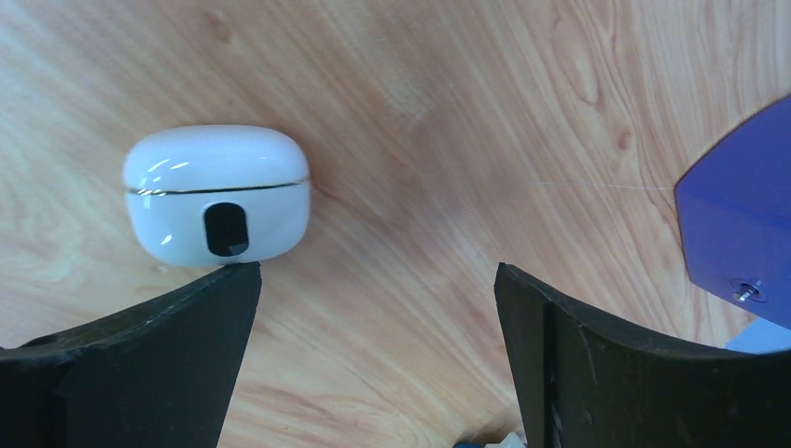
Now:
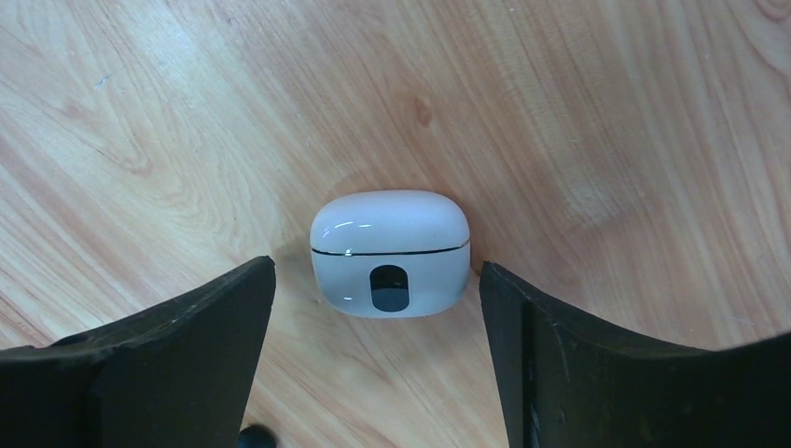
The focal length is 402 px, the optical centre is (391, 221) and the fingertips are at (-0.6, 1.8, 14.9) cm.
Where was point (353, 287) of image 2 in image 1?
[183, 228]
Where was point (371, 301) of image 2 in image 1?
[206, 245]
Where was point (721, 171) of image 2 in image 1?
[506, 53]
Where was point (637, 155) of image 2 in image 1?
[438, 47]
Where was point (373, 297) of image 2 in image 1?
[208, 240]
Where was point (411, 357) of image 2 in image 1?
[283, 300]
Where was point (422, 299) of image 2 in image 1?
[263, 239]
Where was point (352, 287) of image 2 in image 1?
[182, 230]
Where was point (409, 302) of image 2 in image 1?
[248, 244]
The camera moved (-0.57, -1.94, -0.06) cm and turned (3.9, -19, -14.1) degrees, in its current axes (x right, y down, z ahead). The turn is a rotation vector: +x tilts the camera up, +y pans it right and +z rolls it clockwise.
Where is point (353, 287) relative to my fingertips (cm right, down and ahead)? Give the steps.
In image 1: (183, 228)
Lens distortion: small
Corrected for the turn = (183, 228) rotated by (-3.9, 19, 14.1) degrees = (332, 223)
Disparity in y = 223 − 287 = -64 px
Pixels from centre = 223 − 221 = 2 px
Depth = (focal length × move down − pixels from centre × move ahead) ÷ disparity = (402 × (-1.94) − 2 × (-0.06)) ÷ (-64) = (-779.88 − (-0.12)) ÷ (-64) = -779.76 ÷ (-64) = 12.2 cm
Right of the camera = (x − centre x) × depth ÷ focal length = (353 − 391) × 12.2 ÷ 402 = -1.2 cm
Down from the camera = (y − centre y) × depth ÷ focal length = (287 − 221) × 12.2 ÷ 402 = 2.0 cm
Offset = (right, down, depth) − fingertips = (-1.2, 2.0, 12.2) − (-0.6, 1.8, 14.9) = (-0.6, 0.2, -2.7) cm
Between the fingers? no
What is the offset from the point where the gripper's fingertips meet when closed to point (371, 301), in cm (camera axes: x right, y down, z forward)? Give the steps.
In image 1: (206, 245)
Lens distortion: small
Corrected for the turn = (206, 245) rotated by (-3.9, 19, 14.1) degrees = (346, 243)
Disparity in y = 243 − 301 = -58 px
Pixels from centre = 243 − 221 = 22 px
Depth = (focal length × move down − pixels from centre × move ahead) ÷ disparity = (402 × (-1.94) − 22 × (-0.06)) ÷ (-58) = (-779.88 − (-1.32)) ÷ (-58) = -778.56 ÷ (-58) = 13.4 cm
Right of the camera = (x − centre x) × depth ÷ focal length = (371 − 391) × 13.4 ÷ 402 = -0.7 cm
Down from the camera = (y − centre y) × depth ÷ focal length = (301 − 221) × 13.4 ÷ 402 = 2.7 cm
Offset = (right, down, depth) − fingertips = (-0.7, 2.7, 13.4) − (-0.6, 1.8, 14.9) = (-0.1, 0.9, -1.5) cm
Between the fingers? yes
